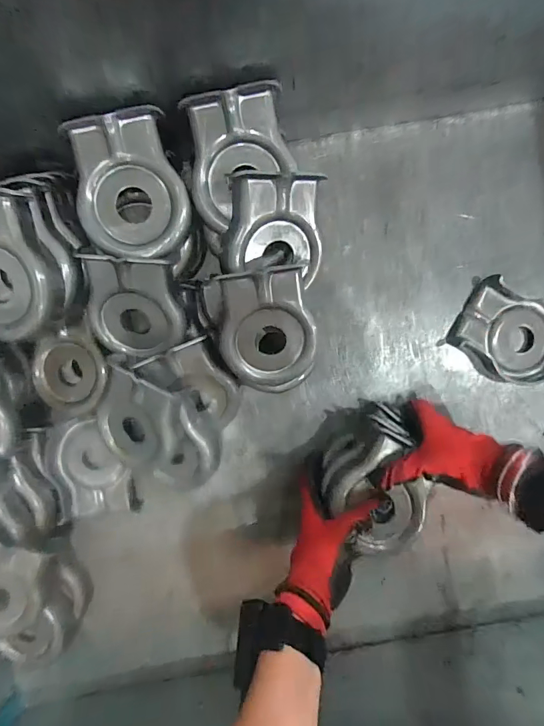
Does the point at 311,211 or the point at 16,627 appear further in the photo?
the point at 16,627

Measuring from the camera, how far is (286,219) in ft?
1.189

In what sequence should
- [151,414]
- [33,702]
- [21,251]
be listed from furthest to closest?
[33,702], [151,414], [21,251]

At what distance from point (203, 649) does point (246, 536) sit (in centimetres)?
15.7

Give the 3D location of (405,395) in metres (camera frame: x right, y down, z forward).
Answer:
(0.162, 0.039, 0.486)

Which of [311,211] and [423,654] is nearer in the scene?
[311,211]

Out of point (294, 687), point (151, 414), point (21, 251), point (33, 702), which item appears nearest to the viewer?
point (294, 687)

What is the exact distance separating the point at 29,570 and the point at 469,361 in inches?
21.26

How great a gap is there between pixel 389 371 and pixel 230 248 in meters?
0.247

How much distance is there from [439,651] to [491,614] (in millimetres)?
80

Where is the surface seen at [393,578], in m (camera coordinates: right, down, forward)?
(0.154, 0.274, 0.508)

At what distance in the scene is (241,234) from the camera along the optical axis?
353 millimetres

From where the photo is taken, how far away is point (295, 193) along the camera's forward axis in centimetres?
35.0

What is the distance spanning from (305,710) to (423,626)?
27.7 cm

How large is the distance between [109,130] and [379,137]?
0.970 ft

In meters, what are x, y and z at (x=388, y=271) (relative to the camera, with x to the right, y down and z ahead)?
(0.139, -0.110, 0.477)

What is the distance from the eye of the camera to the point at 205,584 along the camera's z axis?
503mm

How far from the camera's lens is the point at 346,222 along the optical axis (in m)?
0.470

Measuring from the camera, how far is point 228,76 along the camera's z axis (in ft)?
1.084

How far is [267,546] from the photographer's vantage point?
487mm

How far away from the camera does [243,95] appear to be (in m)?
0.339

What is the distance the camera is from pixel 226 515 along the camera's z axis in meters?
0.494

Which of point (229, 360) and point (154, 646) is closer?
point (229, 360)
